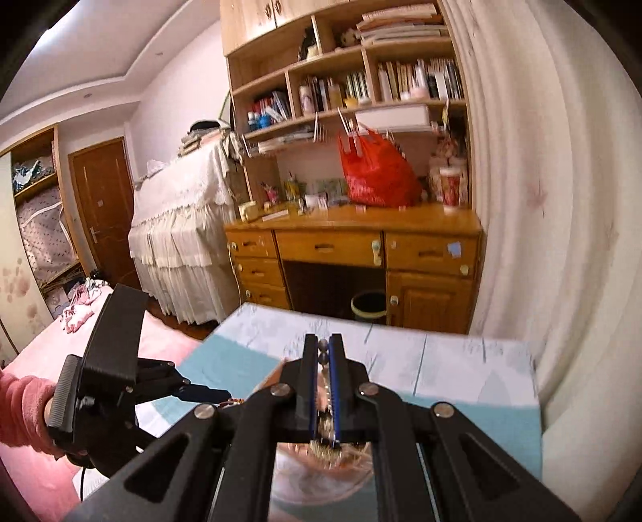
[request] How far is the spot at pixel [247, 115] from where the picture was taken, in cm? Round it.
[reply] 116 cm from the camera.
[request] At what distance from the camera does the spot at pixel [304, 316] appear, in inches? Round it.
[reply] About 21 in from the camera.
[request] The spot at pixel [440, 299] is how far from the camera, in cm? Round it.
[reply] Approximately 84 cm.
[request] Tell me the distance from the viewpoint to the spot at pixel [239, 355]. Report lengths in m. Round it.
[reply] About 0.45 m.
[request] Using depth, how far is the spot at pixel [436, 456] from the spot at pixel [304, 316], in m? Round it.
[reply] Looks like 0.50 m.
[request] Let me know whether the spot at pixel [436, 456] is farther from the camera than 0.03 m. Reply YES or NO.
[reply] YES
